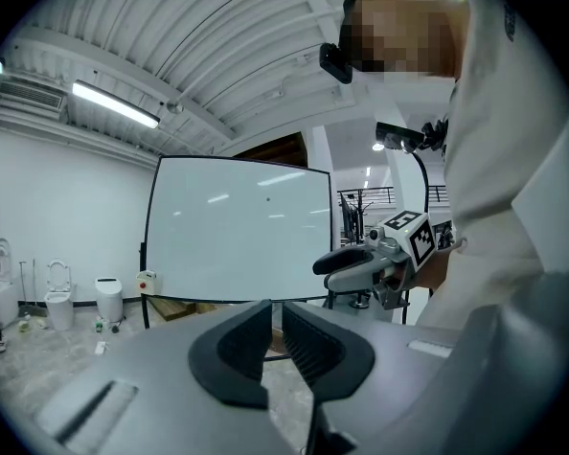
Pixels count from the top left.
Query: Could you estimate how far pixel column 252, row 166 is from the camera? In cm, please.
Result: I'd say 88.2 cm.
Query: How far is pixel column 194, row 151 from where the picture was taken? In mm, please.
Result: It's 2261 mm away.
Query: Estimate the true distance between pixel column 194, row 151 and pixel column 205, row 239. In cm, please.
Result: Approximately 245.7 cm.
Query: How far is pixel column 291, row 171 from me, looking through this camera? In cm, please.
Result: That's 95.3 cm.
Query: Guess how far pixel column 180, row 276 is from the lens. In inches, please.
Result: 26.8 in or so.
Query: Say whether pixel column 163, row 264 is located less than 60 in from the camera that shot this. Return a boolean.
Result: True
